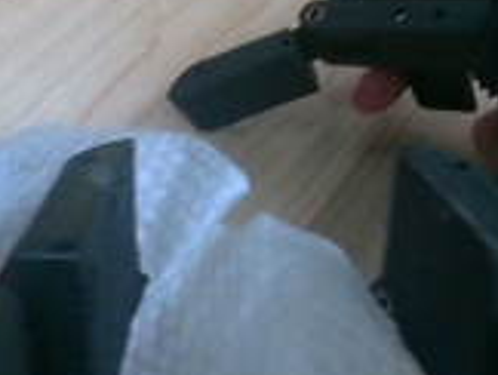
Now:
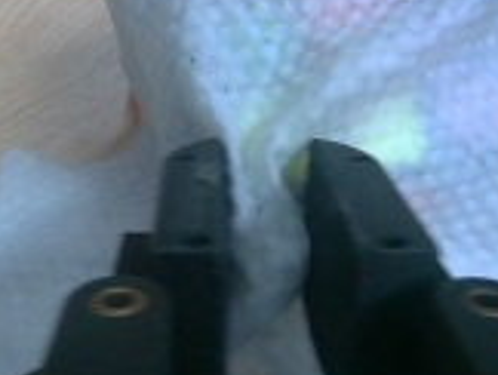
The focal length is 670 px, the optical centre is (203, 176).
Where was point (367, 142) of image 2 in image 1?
hidden
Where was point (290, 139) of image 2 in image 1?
out of view
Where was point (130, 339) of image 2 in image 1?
on the gripper
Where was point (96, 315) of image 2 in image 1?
on the gripper
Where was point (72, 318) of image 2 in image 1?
on the gripper
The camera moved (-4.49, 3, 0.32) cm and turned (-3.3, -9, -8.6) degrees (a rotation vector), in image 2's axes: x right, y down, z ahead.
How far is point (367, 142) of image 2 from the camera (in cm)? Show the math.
Same point in image 1: hidden, so can't triangulate
Depth by eye ~ 11.0 cm
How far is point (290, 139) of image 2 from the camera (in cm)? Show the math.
Same point in image 1: out of view, so can't triangulate
Depth by eye ~ 10.3 cm
